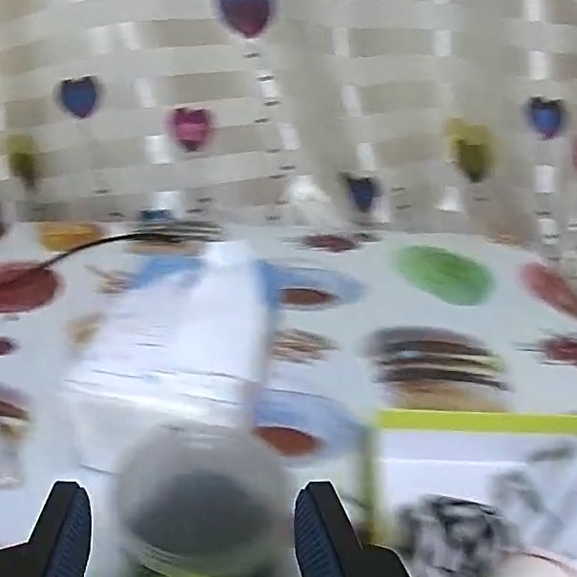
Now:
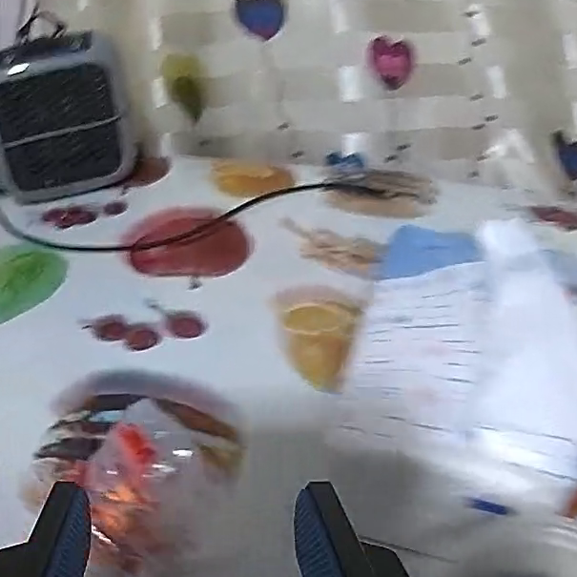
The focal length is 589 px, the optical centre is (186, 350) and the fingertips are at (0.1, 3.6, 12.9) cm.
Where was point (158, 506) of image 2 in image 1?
out of view
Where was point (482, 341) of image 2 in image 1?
[170, 319]
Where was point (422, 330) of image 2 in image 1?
[133, 318]
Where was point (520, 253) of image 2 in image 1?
[234, 263]
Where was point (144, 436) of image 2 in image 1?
out of view
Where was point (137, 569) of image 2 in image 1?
out of view
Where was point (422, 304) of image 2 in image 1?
[139, 302]
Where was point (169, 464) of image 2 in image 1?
out of view
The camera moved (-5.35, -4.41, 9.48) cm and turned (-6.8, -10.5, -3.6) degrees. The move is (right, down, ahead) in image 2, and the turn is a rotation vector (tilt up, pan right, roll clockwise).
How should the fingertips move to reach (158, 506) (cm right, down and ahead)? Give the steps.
Same point in image 1: out of view, so can't triangulate
Estimated depth ≈ 21.8 cm
Right of the camera = (x − centre x) × depth / focal length = (158 − 186) × 21.8 / 589 = -1.0 cm
Down from the camera = (y − centre y) × depth / focal length = (506 − 350) × 21.8 / 589 = 5.8 cm
From the fingertips = (right, down, depth) − fingertips = (-1.0, 5.8, 21.8) − (0.1, 3.6, 12.9) = (-1.1, 2.2, 8.9) cm
Would closing now pinch that exact spot? no
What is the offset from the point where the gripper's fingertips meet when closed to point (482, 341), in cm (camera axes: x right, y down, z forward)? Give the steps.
Same point in image 1: (170, 319)
Lens distortion: too large to triangulate
Estimated depth ≈ 17.9 cm
Right of the camera ≈ 9.9 cm
Down from the camera ≈ -0.3 cm
From the fingertips = (right, down, depth) − fingertips = (9.9, -0.3, 17.9) − (0.1, 3.6, 12.9) = (9.8, -3.9, 5.0) cm
Would closing now pinch that exact spot? no
